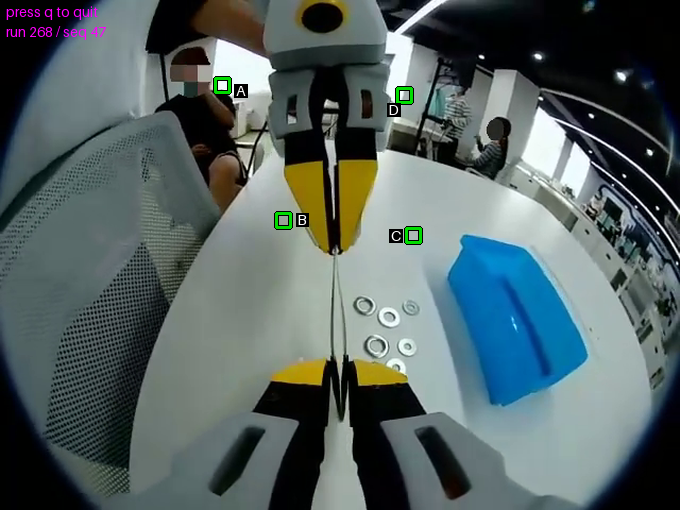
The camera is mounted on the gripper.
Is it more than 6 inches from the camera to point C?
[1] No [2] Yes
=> 2
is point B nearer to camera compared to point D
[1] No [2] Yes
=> 2
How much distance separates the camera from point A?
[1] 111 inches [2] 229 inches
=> 1
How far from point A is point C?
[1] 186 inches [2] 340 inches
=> 1
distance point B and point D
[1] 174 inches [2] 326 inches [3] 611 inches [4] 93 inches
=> 1
